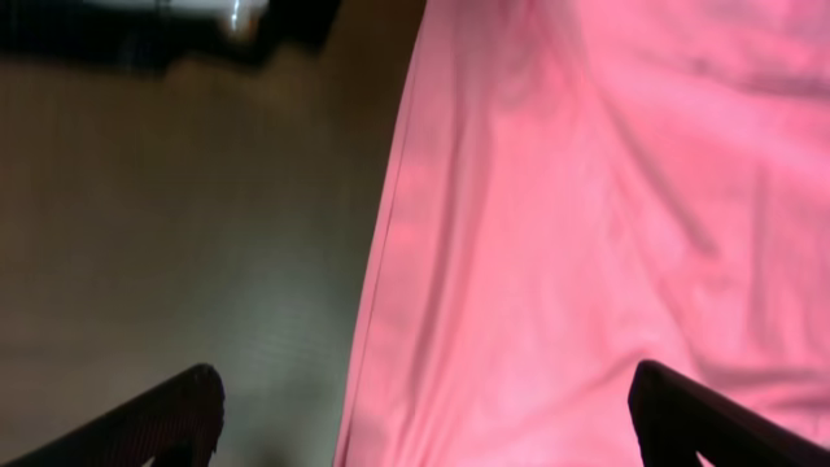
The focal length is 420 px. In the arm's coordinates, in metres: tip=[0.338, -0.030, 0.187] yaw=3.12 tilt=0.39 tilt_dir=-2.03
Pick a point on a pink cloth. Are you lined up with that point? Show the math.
Pink cloth: pixel (603, 231)
Where the gripper would land: (368, 252)
Offset right in the picture ≈ 0.172 m
Offset up in the picture ≈ 0.014 m
Picture right, in the arm's axes = (cos(yaw), sin(yaw)) = (cos(3.12), sin(3.12)) = (-1.000, 0.022)
Picture up, in the arm's axes = (-sin(yaw), cos(yaw)) = (-0.022, -1.000)
Move = offset right · picture right + offset up · picture up = 0.172 · (-1.000, 0.022) + 0.014 · (-0.022, -1.000) = (-0.172, -0.010) m
Target = tip + move = (0.338, -0.030) + (-0.172, -0.010) = (0.166, -0.040) m
Distance to move = √((-0.172)² + (-0.010)²) = 0.172 m
Lined up (within 0.02 m)? 0.172 ≥ 0.02, so no
